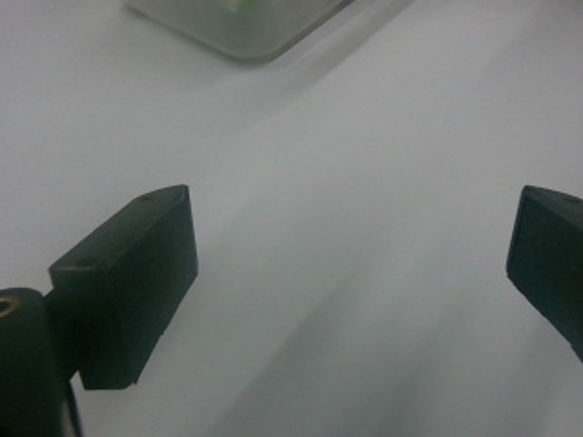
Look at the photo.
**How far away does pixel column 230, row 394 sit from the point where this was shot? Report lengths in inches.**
4.8 in or so.

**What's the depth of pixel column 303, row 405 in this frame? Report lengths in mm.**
119 mm, roughly.

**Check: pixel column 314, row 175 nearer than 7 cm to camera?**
no

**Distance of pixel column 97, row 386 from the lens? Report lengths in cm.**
Roughly 7.4 cm.

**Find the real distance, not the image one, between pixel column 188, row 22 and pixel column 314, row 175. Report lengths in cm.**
About 11.9 cm apart.

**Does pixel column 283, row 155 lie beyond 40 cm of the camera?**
no

